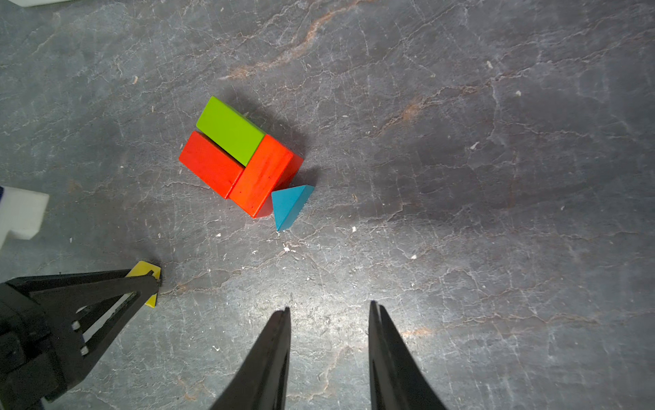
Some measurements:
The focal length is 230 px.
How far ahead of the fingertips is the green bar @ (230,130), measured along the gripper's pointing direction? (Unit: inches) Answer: Around 5.3 inches
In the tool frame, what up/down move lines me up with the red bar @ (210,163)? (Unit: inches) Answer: 1.0 inches up
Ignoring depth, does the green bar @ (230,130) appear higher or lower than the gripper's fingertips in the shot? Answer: Higher
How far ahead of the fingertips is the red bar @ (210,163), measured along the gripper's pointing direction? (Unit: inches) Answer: Around 5.0 inches
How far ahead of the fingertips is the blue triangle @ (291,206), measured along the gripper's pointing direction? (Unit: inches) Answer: Around 4.0 inches
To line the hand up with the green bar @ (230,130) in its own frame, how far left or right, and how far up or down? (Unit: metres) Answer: 0.080 metres to the left / 0.049 metres up
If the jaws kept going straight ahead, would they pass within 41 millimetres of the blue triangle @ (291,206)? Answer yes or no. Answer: Yes
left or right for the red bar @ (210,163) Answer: Left
